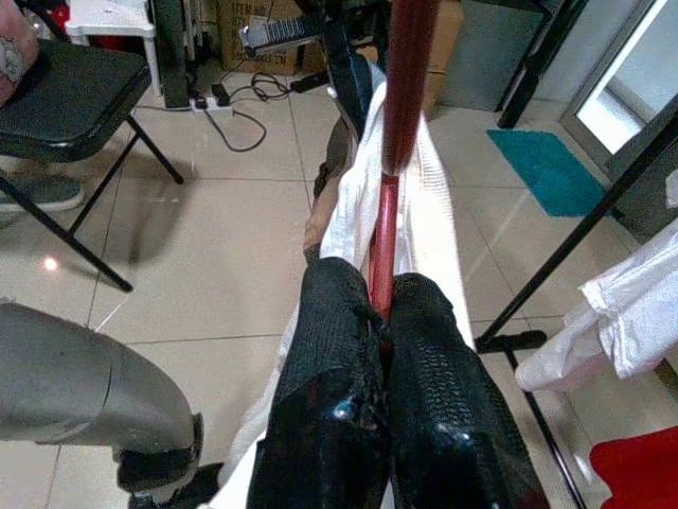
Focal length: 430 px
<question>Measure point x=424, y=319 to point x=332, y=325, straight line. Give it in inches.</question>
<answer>about 0.7 inches</answer>
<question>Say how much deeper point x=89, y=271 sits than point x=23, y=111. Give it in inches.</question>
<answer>about 8.6 inches</answer>
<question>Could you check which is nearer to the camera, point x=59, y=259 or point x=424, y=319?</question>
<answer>point x=424, y=319</answer>
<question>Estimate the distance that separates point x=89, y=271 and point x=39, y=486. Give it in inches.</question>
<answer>about 18.0 inches</answer>
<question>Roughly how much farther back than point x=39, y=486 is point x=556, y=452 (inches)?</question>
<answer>about 6.0 inches</answer>
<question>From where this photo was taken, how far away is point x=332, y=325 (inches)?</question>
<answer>about 2.7 inches</answer>
